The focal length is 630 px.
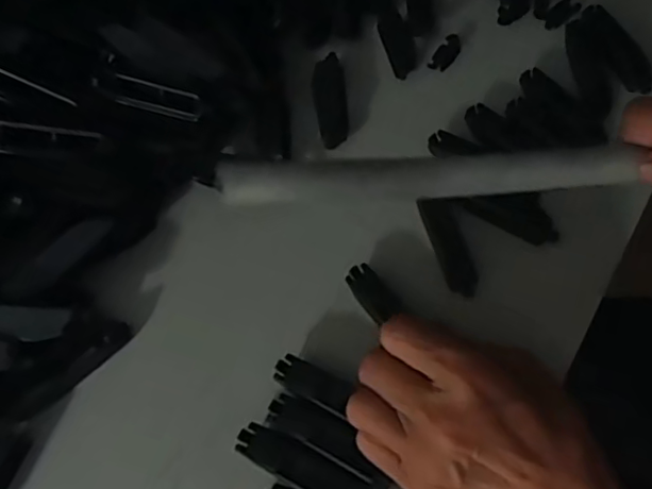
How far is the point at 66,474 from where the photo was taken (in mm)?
374

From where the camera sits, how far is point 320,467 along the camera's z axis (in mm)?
326

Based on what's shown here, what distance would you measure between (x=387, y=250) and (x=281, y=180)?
0.123 meters

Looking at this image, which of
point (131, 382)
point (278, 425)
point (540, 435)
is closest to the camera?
point (540, 435)

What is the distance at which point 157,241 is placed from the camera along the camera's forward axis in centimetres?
41.7

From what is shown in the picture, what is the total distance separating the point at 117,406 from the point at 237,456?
0.252 ft

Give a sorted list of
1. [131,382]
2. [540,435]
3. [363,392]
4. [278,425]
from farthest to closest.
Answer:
[131,382]
[278,425]
[363,392]
[540,435]

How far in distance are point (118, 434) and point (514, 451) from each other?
21.2 centimetres

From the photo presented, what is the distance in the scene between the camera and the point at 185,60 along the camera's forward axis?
0.405 metres

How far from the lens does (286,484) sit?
331 millimetres

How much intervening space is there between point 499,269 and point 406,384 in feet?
0.364

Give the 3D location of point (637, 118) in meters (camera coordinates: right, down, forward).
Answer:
(0.135, -0.054, 0.249)

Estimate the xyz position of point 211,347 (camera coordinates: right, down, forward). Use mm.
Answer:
(-61, 55, 377)

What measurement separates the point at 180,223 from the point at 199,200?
0.059 feet

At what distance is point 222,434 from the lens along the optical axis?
35.3 centimetres

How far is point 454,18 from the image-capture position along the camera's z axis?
44.3cm

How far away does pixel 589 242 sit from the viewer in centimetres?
34.7

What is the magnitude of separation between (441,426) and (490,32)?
293 millimetres

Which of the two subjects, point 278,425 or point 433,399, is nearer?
point 433,399

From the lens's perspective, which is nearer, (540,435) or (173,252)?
(540,435)

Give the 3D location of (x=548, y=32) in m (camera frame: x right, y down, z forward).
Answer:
(0.159, -0.153, 0.417)

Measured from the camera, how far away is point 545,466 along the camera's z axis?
270mm

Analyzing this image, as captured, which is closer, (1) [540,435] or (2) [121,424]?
(1) [540,435]
